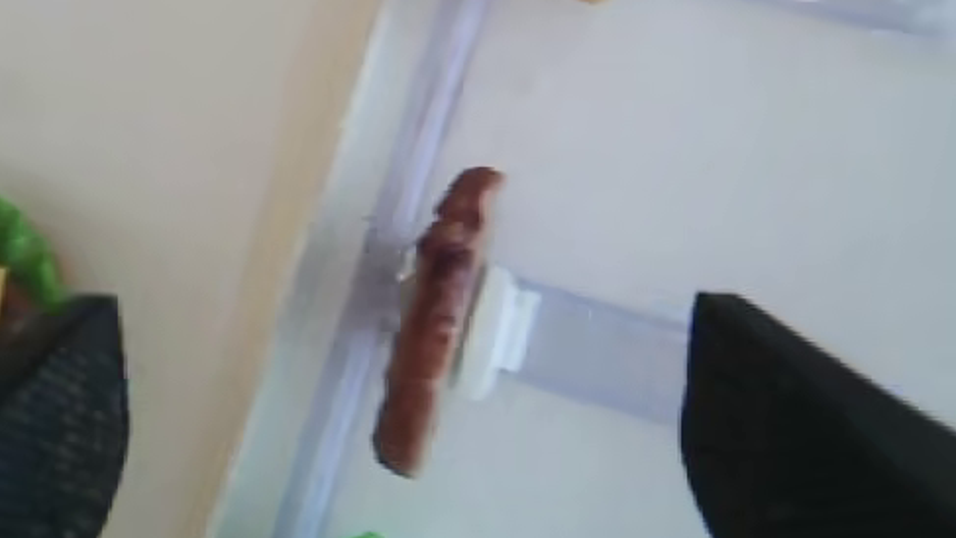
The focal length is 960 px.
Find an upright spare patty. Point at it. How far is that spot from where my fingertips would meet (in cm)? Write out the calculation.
Where the fingertips would meet: at (402, 356), depth ≈ 12.2 cm
Upright spare patty: at (430, 319), depth ≈ 24.3 cm
Forward = object depth - fingertip depth = 24.3 - 12.2 = 12.1 cm
Right of the fingertips ≈ 0.7 cm
Down from the fingertips ≈ 1.5 cm
Straight-line distance = √(forward² + right² + down²) = √(12.1² + 0.7² + 1.5²) = 12.2 cm
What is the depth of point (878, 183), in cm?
32.4
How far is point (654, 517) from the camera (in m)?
0.324
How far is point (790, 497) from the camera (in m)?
0.094
